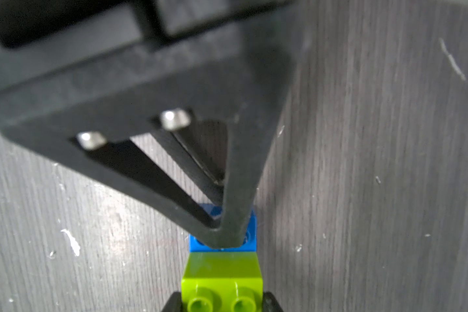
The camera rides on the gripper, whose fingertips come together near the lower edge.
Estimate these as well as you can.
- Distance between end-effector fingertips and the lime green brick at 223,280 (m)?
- 0.015 metres
